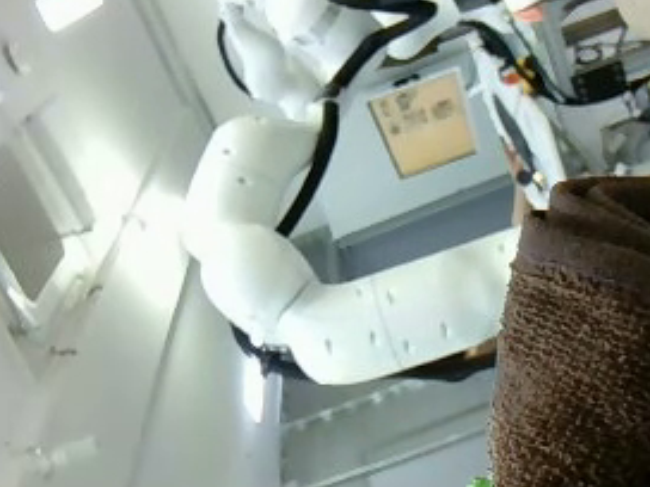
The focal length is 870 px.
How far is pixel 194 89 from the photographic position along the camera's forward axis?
227.95 inches

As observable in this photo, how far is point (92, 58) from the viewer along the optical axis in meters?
4.388

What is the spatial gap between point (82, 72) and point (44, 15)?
36.5 cm

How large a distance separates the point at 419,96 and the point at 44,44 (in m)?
1.820

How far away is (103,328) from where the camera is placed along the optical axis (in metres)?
3.435

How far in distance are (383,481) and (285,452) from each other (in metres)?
0.647

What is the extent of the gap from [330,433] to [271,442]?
346 millimetres

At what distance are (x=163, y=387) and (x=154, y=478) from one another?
0.533m

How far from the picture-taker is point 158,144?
488.1 cm

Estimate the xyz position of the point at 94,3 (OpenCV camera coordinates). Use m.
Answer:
(-1.289, -1.343, 4.640)

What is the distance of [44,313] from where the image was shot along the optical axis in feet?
9.770

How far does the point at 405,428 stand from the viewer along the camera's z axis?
15.390 feet

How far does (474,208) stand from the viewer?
553.8 cm

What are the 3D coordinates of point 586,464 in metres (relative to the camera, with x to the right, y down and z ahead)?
(0.037, 0.031, 0.117)

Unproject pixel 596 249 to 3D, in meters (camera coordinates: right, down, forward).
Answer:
(0.039, 0.001, 0.121)

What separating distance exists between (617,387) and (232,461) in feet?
13.840

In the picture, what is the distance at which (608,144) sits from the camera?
2455 mm

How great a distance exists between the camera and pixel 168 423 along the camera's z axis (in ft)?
12.016
